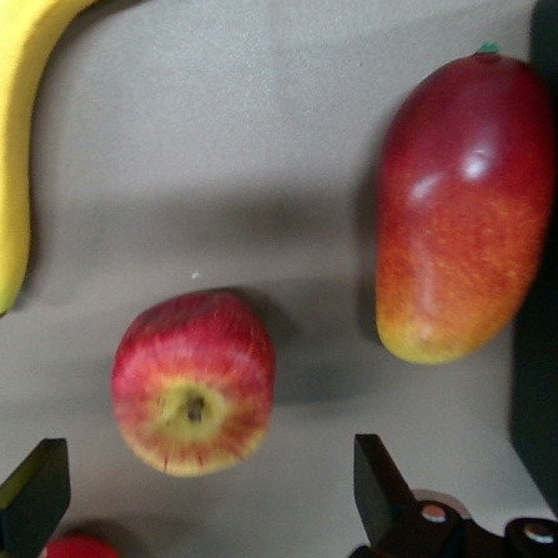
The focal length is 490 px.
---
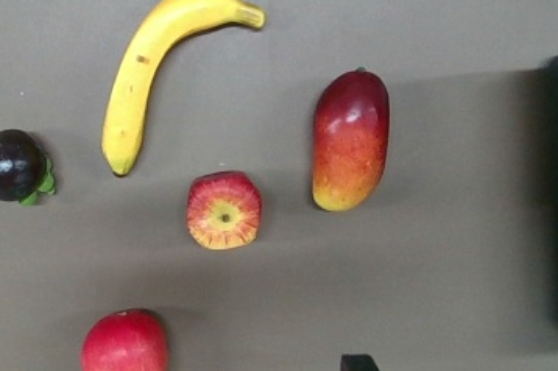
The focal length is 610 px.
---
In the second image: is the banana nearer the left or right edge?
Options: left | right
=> left
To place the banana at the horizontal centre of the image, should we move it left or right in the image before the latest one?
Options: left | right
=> right
